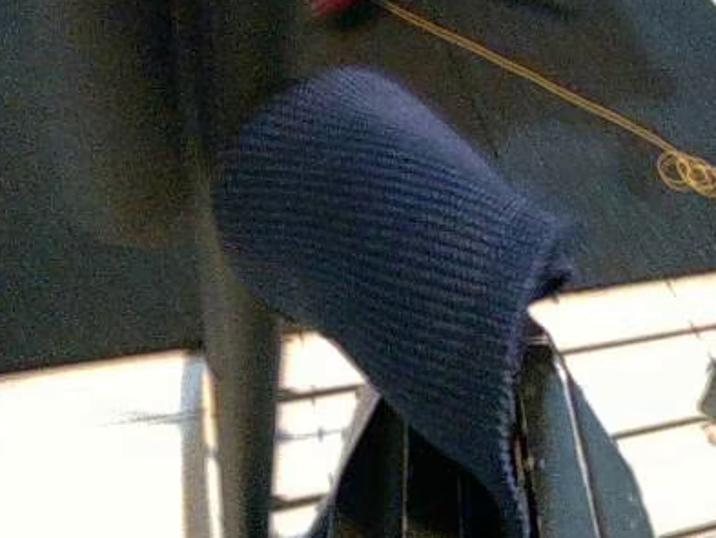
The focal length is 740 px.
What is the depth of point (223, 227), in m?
0.085
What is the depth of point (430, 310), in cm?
6.8
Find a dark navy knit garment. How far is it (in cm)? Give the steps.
Pixel: (367, 221)
Endpoints: (358, 364), (527, 201)
Apparent size = √((527 − 358)² + (364 − 201)²) = 235 px
Real size ≈ 2.4 cm
Depth = focal length × real size ÷ apparent size = 740 × 2.4 ÷ 235 = 7.6 cm
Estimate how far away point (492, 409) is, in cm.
6.6
